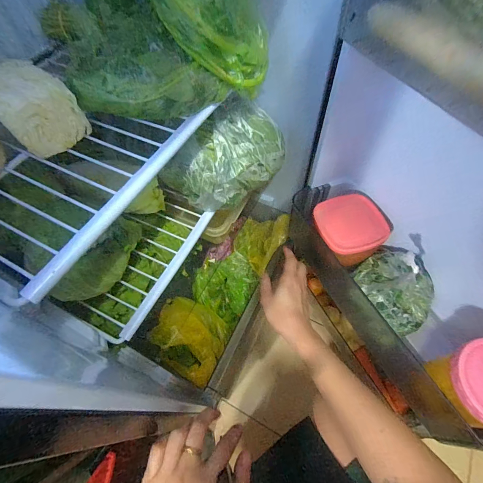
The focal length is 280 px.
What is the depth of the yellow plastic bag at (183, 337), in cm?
54.4
